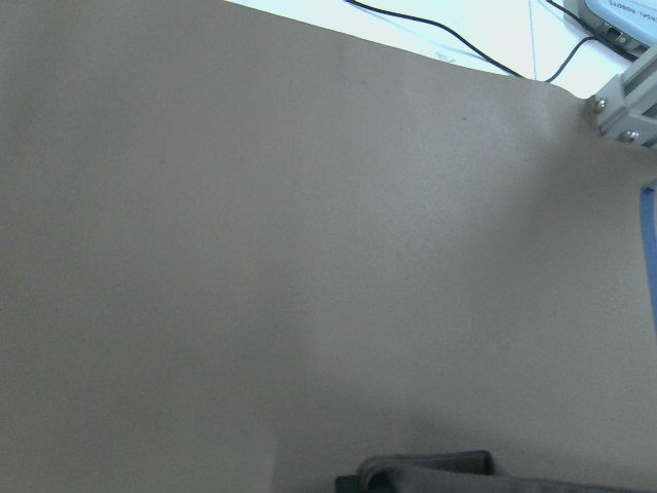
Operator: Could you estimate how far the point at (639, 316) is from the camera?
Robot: approx. 26.3 centimetres
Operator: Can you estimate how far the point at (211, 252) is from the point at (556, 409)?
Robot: approx. 18.2 centimetres
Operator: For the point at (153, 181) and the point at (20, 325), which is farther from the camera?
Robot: the point at (153, 181)
